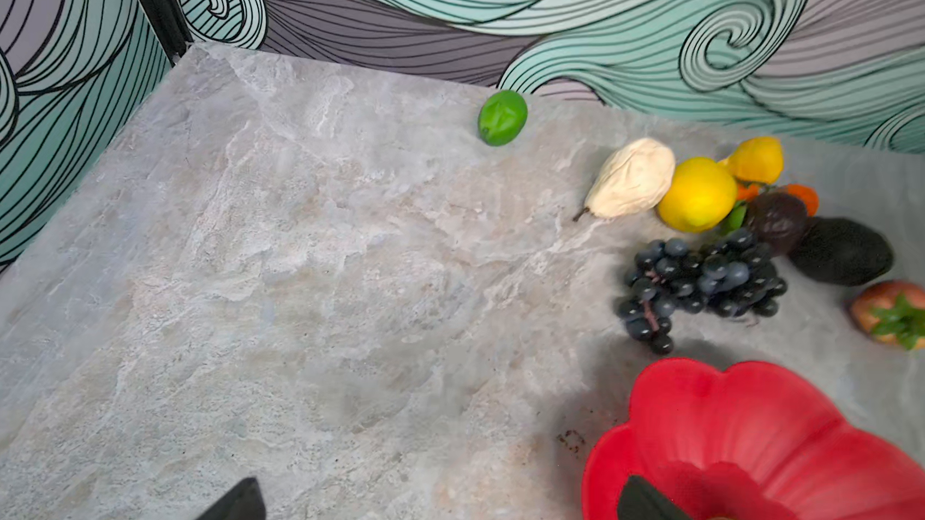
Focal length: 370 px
What three-part shift, in the hand's frame, reaches the lime at [505, 111]? (in m) A rough figure will do. Use a full sentence. Answer: In the tool frame, the lime at [505, 111] is offset from the fingertips by 0.07 m right, 0.06 m up and 0.39 m forward.
